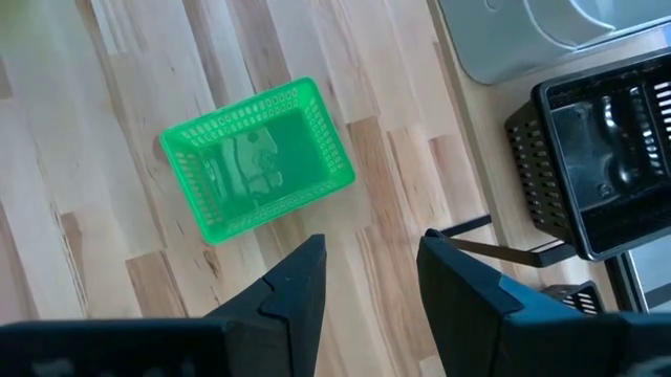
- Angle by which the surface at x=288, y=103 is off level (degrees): 79°
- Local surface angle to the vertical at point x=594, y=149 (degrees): 87°
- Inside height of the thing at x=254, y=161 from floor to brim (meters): 0.06 m
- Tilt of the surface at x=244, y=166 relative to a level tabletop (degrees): 0°
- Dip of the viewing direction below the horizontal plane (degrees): 81°
